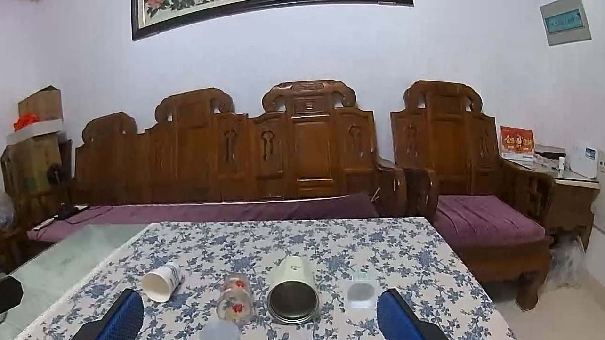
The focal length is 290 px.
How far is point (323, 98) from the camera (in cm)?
150.3
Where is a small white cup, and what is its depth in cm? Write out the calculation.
Position in the image: (161, 282)
Opposite edges: (152, 270), (173, 291)
Size in pixels = sqrt((173 - 152)^2 + (291 - 270)^2) = 30 px
Physical size ≈ 6.1 cm
Depth = focal length * physical size / size in pixels = 290 * 6.1 / 30 = 59.0 cm
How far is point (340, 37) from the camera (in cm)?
139.6
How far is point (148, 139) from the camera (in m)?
1.774
